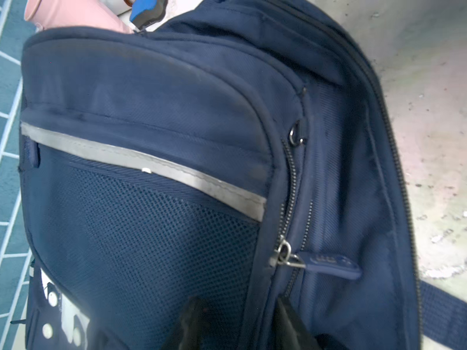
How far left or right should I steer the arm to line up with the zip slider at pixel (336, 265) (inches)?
2.1 inches to the right

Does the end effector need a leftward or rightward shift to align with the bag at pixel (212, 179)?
Left

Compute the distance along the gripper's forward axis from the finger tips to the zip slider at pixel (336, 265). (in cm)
1.3 centimeters

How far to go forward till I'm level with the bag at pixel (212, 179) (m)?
0.020 meters

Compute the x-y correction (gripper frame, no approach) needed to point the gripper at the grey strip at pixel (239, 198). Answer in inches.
0.1 inches to the right and 1.8 inches up

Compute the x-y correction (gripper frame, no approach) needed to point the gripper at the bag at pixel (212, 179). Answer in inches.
0.4 inches to the left and 2.0 inches up

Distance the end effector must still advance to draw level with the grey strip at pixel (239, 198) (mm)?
13 millimeters

